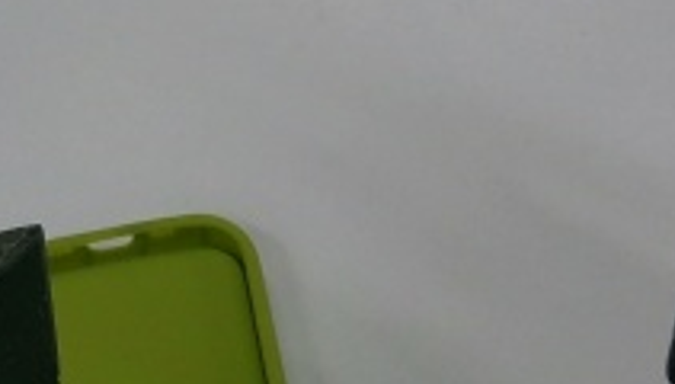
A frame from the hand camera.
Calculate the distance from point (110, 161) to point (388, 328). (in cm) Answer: 9.8 cm
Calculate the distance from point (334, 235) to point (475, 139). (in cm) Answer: 5.8 cm
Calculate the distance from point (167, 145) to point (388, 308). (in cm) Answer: 8.6 cm
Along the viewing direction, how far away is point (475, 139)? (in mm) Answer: 222 mm
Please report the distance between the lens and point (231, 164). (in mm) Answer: 212 mm
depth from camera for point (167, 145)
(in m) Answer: 0.215 m
